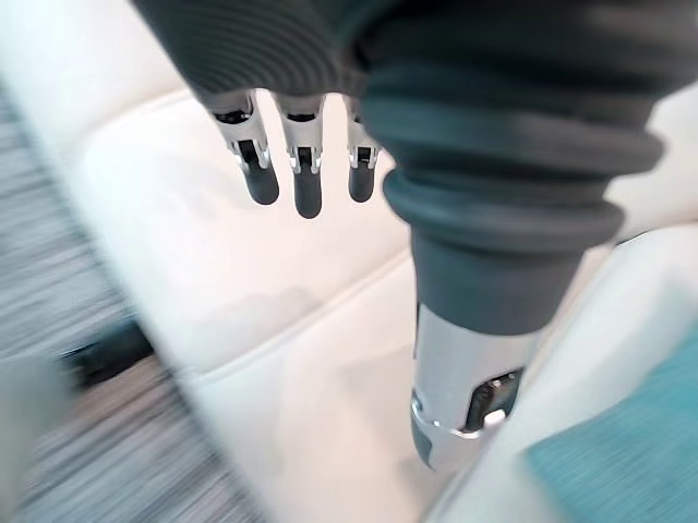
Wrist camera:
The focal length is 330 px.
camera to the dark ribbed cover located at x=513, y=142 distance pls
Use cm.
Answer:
4.8 cm
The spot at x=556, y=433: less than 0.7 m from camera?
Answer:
yes
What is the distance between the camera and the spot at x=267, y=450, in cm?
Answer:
24.2 cm
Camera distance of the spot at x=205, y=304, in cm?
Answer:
23.3 cm
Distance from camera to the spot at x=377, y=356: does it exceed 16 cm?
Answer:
yes
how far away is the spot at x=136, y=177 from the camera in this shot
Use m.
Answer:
0.229 m
